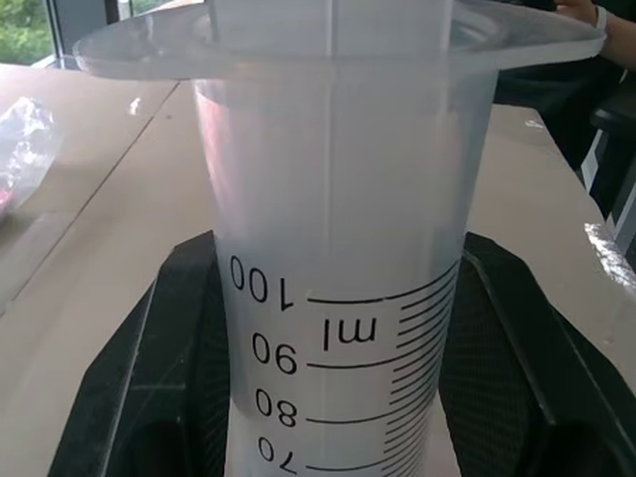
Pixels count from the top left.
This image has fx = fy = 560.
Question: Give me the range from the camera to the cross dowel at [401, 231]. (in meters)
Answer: This photo doesn't show any cross dowel.

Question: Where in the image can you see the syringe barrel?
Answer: [337, 226]

